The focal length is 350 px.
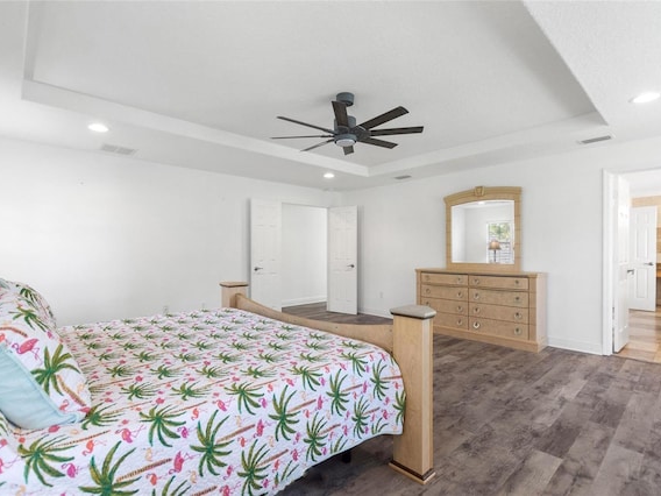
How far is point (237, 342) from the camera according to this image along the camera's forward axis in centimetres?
220

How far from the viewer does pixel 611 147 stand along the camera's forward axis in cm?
402

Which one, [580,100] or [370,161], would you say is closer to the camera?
[580,100]

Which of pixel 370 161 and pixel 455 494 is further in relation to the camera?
pixel 370 161

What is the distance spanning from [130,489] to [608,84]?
3.56m

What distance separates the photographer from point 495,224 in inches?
195

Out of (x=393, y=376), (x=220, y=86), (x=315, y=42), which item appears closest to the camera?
(x=393, y=376)

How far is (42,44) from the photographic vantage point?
2323 mm

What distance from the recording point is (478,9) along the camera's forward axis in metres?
2.01

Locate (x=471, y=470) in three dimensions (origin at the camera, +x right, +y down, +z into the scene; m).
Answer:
(0.80, 1.26, 2.00)

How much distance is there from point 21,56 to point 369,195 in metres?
5.19

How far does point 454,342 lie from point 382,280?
210 centimetres

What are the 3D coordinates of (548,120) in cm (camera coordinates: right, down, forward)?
(229, -134, 372)

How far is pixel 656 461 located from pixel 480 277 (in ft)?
9.05

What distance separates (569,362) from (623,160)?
2.32 meters

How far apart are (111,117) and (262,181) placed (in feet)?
9.49

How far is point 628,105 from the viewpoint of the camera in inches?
115

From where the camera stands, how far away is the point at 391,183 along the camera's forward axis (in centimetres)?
620

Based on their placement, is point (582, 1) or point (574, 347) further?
point (574, 347)

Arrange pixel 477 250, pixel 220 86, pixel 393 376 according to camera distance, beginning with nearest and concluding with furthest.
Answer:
pixel 393 376
pixel 220 86
pixel 477 250

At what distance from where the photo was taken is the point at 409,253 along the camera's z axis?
6049 millimetres

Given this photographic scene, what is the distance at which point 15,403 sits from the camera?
1134 millimetres

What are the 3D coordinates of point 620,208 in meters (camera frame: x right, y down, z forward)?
(3.49, -0.47, 4.27)
